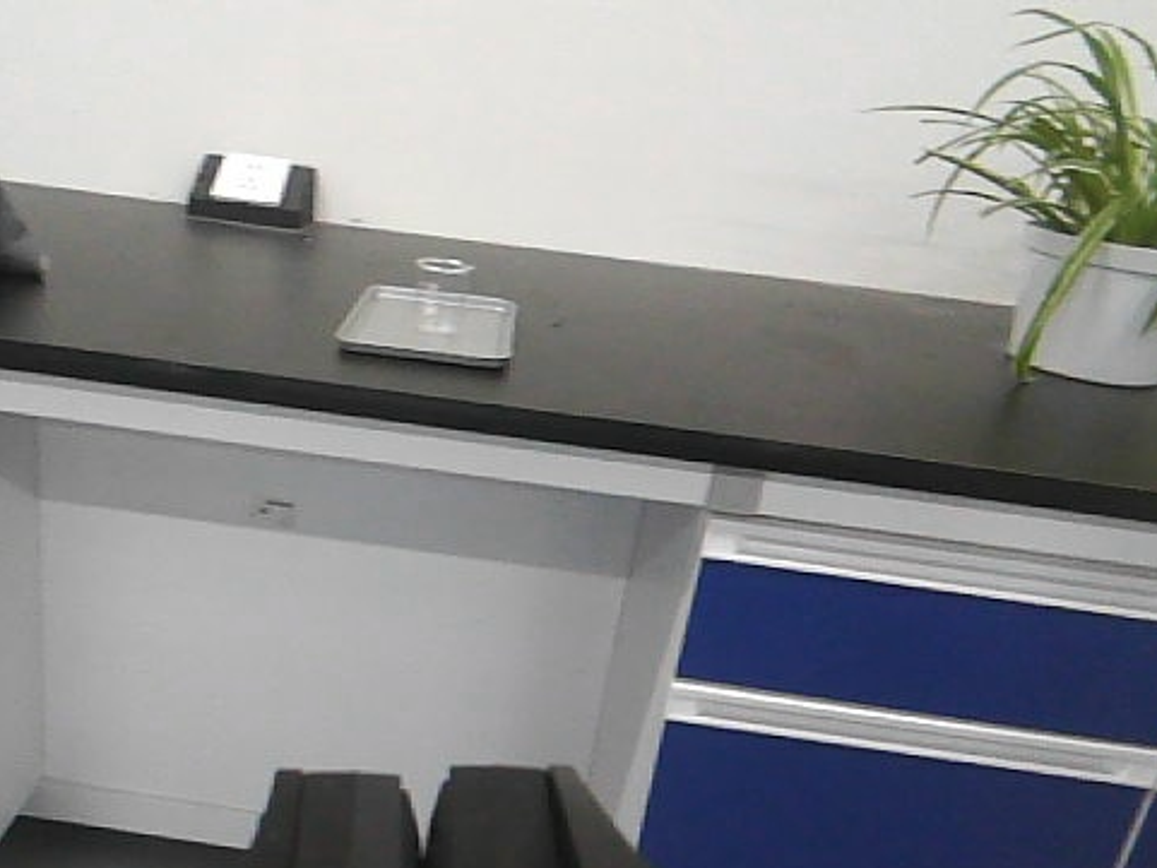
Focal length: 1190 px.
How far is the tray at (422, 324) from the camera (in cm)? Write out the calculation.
True size ≈ 15.3 cm
Opposite edges: (347, 315), (514, 335)
Apparent size = √((514 − 347)² + (335 − 315)²) = 168 px
Distance = focal length × true size ÷ apparent size = 1190 × 15.3 ÷ 168 = 108.4 cm
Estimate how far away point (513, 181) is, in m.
1.562
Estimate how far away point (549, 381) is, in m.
0.978
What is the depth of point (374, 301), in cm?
116.4
